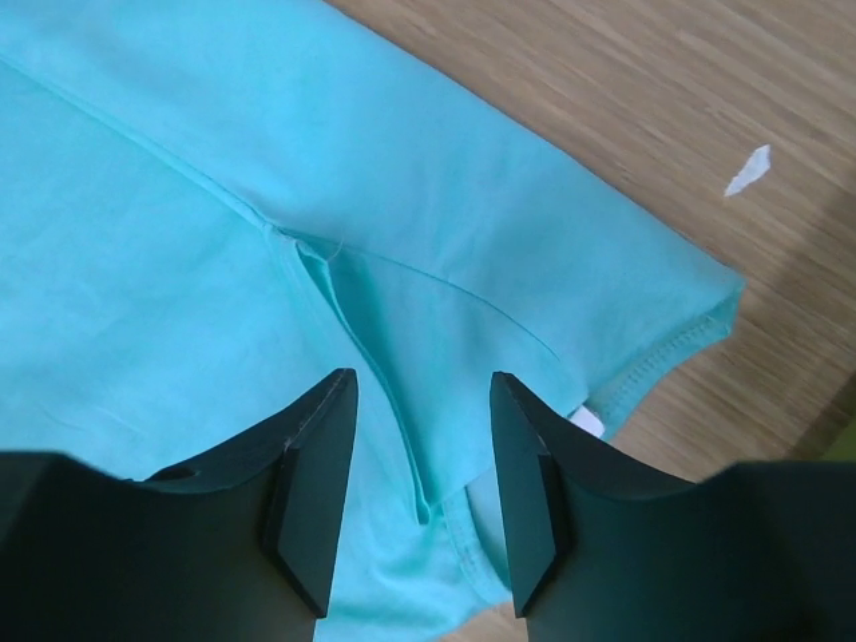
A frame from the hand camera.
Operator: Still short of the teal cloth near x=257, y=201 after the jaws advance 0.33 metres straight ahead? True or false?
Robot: False.
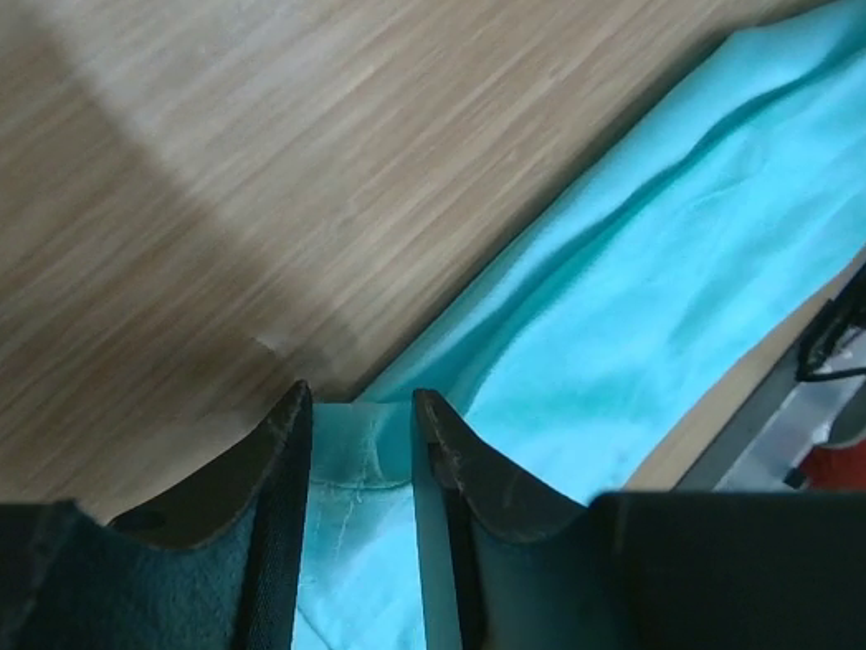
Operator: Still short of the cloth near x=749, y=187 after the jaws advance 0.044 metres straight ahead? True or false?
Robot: True.
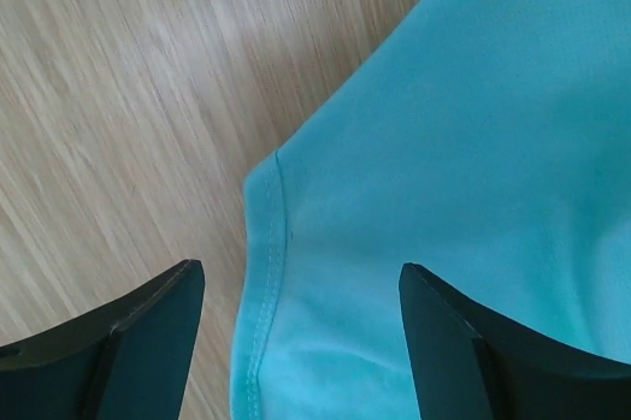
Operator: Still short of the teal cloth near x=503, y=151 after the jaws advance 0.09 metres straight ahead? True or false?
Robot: False.
